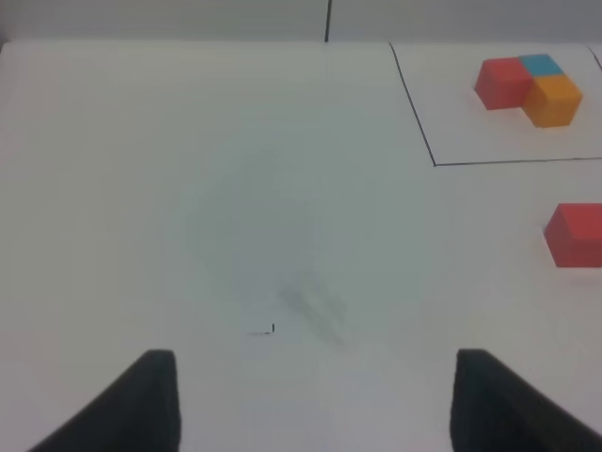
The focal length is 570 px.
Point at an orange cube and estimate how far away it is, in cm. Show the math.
Pixel: (552, 101)
Edges: (552, 75), (552, 126)
Span in pixels = 126 - 75 = 51 px
True span ≈ 5.4 cm
Distance = focal length * true span / span in pixels = 570 * 5.4 / 51 = 60.4 cm
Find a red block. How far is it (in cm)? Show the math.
Pixel: (574, 231)
Edges: (573, 204), (573, 266)
Span in pixels = 266 - 204 = 62 px
True span ≈ 5.2 cm
Distance = focal length * true span / span in pixels = 570 * 5.2 / 62 = 47.8 cm
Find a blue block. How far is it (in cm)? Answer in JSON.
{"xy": [540, 65], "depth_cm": 63.3}
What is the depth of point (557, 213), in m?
0.49
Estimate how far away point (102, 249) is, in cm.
48.5
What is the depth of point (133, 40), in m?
0.70
